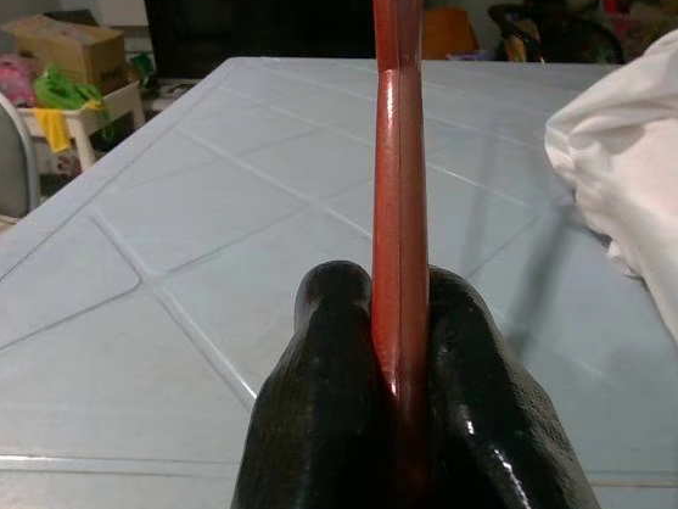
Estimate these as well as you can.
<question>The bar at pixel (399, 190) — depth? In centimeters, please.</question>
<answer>8 centimeters</answer>
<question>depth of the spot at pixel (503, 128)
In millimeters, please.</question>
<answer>457 millimeters</answer>
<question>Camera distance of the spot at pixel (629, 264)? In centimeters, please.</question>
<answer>25 centimeters</answer>
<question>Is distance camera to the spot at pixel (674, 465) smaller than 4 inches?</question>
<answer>no</answer>
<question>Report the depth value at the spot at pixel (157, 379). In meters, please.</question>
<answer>0.17 meters</answer>
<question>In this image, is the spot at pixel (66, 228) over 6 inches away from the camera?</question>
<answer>yes</answer>
